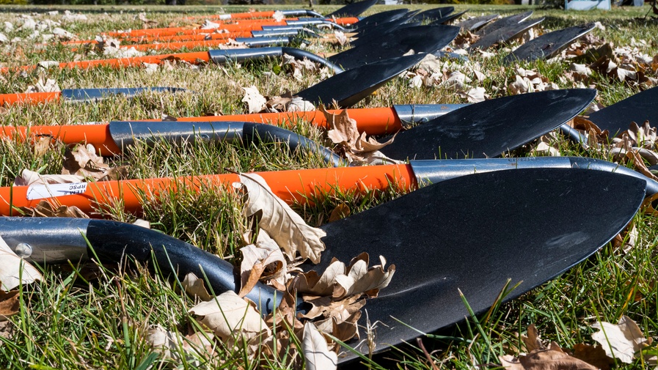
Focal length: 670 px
**Actual length of the white label sticker located at (54, 190), please. In cm, please.**
roughly 6.1cm

